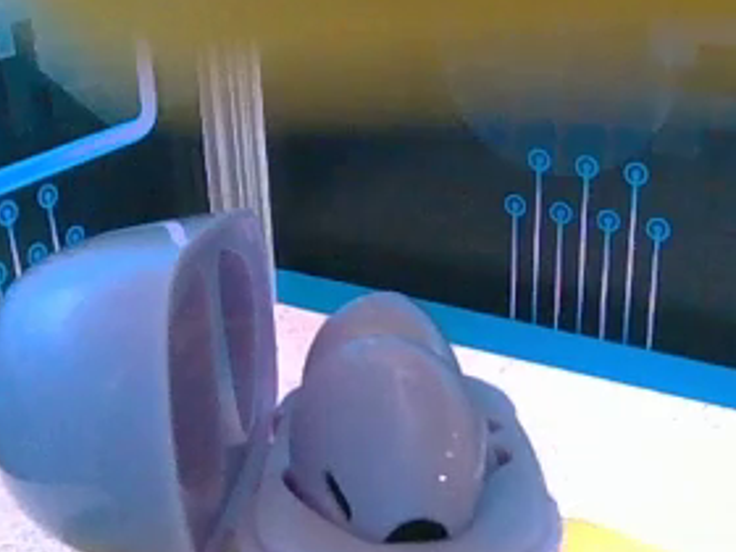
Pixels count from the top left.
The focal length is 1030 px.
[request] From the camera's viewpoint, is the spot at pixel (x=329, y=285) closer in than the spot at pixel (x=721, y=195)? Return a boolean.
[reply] false
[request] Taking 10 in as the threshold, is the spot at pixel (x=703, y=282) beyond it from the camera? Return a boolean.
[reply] true
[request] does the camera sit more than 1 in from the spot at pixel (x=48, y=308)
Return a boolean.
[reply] true
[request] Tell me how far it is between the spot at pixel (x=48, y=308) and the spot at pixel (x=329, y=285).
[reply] 32.9 in
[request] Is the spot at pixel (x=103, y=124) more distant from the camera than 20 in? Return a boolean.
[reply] true
